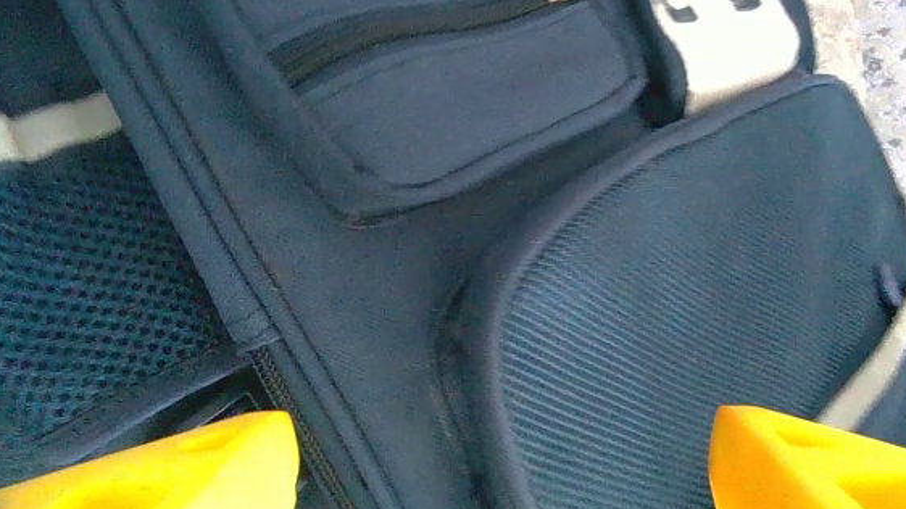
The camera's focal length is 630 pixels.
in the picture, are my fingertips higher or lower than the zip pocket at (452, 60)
In the picture, the fingertips appear lower than the zip pocket at (452, 60).
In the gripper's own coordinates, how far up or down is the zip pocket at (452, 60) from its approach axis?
It's 3.4 centimetres up in the gripper's frame.
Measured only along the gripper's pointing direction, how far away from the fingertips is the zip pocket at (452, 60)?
About 9.2 centimetres, forward only.
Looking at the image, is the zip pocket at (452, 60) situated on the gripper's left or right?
Left, as far as I can tell.
